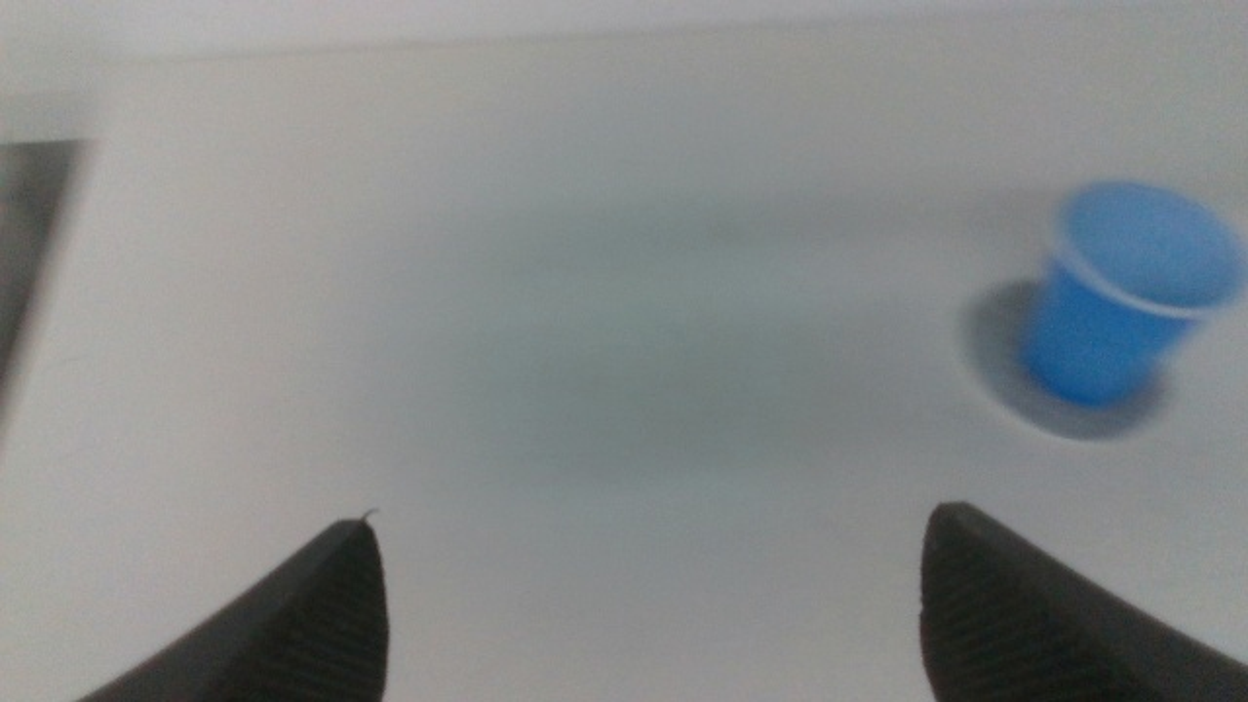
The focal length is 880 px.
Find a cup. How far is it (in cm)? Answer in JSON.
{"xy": [1145, 264], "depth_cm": 36.2}
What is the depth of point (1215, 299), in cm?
33.5
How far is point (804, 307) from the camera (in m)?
0.424
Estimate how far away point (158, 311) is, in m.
0.418
